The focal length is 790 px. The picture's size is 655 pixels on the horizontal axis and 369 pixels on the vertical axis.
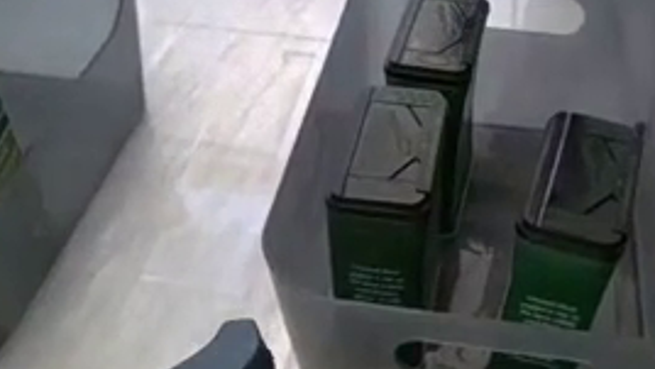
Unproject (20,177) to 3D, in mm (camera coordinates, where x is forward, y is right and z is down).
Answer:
(296, -109, -2)

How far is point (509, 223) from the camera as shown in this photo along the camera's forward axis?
34.1 cm

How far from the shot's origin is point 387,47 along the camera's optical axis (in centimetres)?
31.7

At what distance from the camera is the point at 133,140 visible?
15.69 inches

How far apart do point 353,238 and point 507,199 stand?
13.3cm

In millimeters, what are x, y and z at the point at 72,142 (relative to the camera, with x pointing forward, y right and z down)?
(331, -102, -16)

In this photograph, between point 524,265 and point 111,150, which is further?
point 111,150

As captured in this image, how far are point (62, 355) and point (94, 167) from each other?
0.089 m

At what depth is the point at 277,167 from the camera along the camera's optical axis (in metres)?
0.380

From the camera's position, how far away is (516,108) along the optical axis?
1.237 feet

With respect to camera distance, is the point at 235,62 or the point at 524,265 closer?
the point at 524,265

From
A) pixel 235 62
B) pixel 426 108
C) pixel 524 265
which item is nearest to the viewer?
pixel 524 265

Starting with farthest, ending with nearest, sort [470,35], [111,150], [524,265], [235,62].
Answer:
[235,62] > [111,150] > [470,35] > [524,265]

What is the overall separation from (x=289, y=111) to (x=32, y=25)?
5.08 inches

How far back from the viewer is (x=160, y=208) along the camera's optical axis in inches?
14.28

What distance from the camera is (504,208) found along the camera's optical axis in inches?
13.69

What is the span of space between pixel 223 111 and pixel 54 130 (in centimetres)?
11.3

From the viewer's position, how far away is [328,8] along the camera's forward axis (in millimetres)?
483

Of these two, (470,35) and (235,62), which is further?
(235,62)

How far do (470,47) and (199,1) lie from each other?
0.251m

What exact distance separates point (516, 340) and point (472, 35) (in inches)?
5.13

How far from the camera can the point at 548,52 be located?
1.170 feet

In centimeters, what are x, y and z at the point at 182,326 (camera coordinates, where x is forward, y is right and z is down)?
(31.3, -5.6, 5.6)
